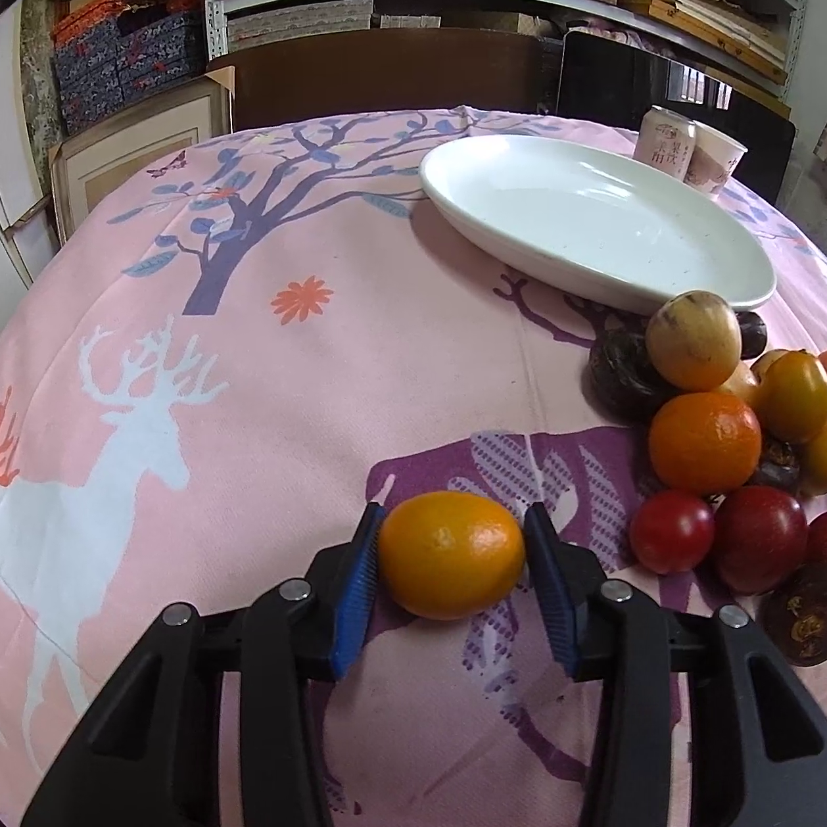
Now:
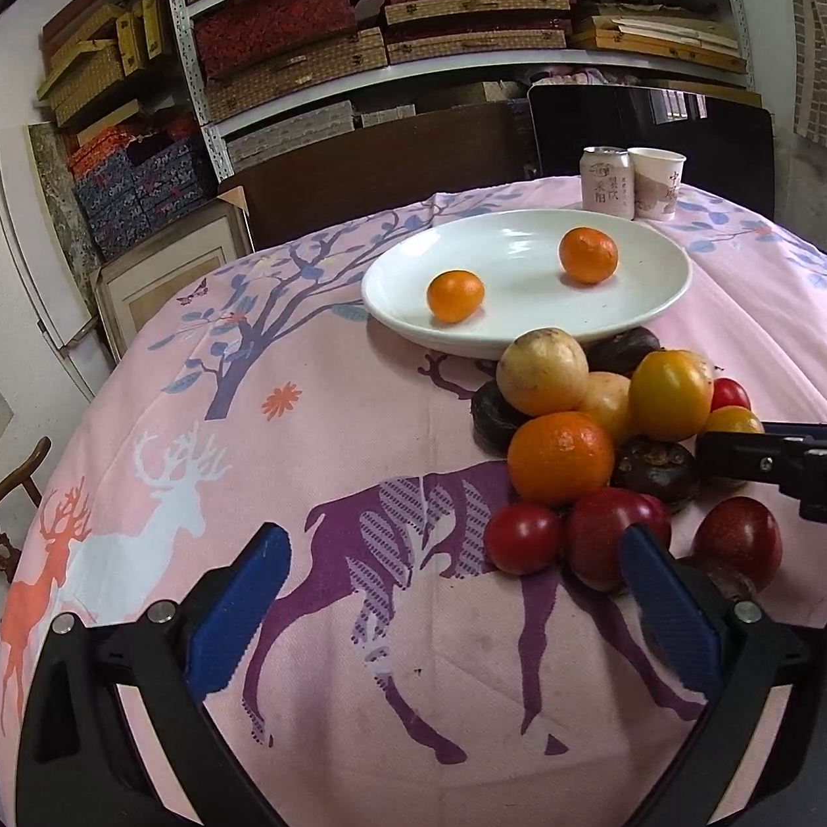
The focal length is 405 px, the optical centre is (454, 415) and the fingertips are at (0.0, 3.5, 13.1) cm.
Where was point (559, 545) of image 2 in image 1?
[710, 543]
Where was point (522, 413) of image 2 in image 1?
[669, 383]
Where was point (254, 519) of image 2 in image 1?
[270, 470]
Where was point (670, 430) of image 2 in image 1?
[799, 430]
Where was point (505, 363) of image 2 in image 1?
[676, 322]
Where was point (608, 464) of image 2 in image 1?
[757, 458]
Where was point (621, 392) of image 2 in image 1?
[748, 378]
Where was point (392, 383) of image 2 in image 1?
[464, 302]
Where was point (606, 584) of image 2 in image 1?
[752, 586]
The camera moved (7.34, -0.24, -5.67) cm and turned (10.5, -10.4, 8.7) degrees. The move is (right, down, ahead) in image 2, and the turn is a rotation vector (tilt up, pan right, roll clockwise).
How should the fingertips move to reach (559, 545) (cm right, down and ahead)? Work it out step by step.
In image 1: (710, 543)
Lens distortion: too large to triangulate
Estimated depth ≈ 14.3 cm
Right of the camera ≈ 3.9 cm
Down from the camera ≈ 4.9 cm
Offset = (right, down, depth) − fingertips = (3.9, 4.9, 14.3) − (0.0, 3.5, 13.1) = (3.9, 1.4, 1.2) cm
If I closed now, would that point be between the fingertips? maybe
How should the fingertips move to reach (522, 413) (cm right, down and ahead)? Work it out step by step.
In image 1: (669, 383)
Lens distortion: large, but it has little effect on this depth
Corrected for the turn = (669, 383) rotated by (-10.5, 10.4, -8.7) degrees = (770, 416)
Shift in x = 770 − 522 = 248 px
Pixels from centre = 770 − 454 = 316 px
Depth = (focal length × move right − pixels from centre × move ahead) / shift = (405 × 7.34 − 316 × (-5.67)) / 248 = (2972.7 − (-1791.72)) / 248 = 4764.42 / 248 = 19.2 cm
Right of the camera = (x − centre x) × depth / focal length = (522 − 454) × 19.2 / 405 = 3.2 cm
Down from the camera = (y − centre y) × depth / focal length = (413 − 415) × 19.2 / 405 = -0.1 cm
Offset = (right, down, depth) − fingertips = (3.2, -0.1, 19.2) − (0.0, 3.5, 13.1) = (3.2, -3.6, 6.1) cm
If I closed now, would that point be between the fingertips? no
